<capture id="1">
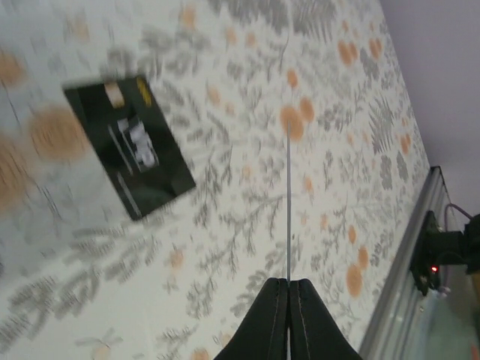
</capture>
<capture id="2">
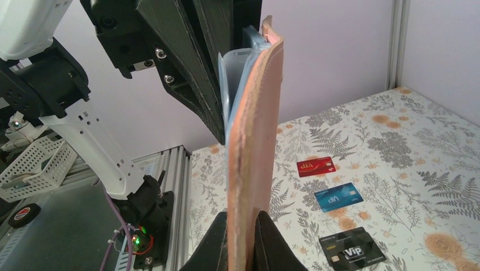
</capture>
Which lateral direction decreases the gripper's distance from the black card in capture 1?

Left.

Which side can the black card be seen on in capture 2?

Right.

